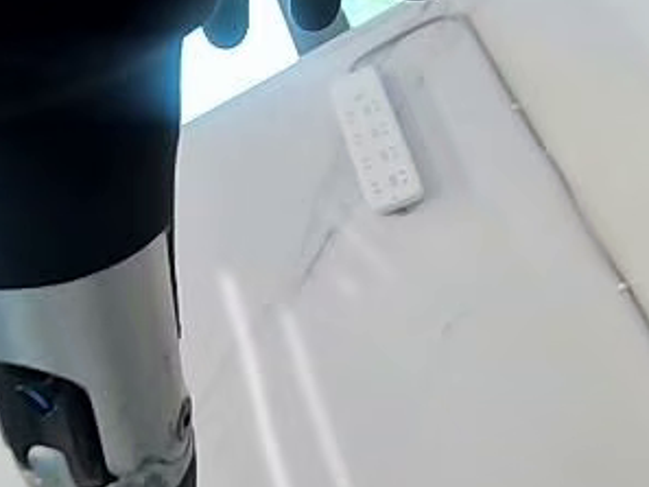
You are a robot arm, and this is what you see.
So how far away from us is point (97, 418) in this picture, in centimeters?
7.0 centimeters.
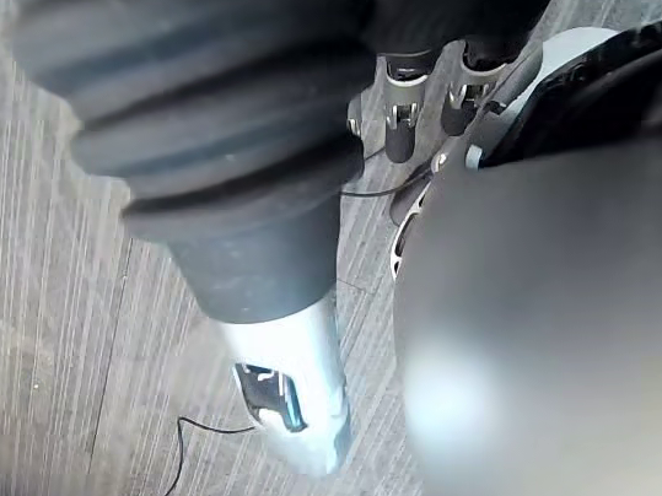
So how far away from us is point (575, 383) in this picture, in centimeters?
7.6 centimeters.
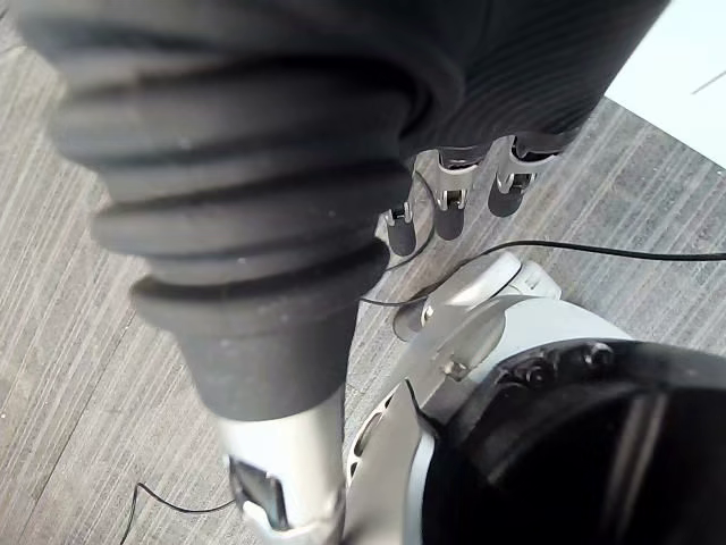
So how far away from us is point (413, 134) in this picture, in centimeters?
7.5 centimeters.
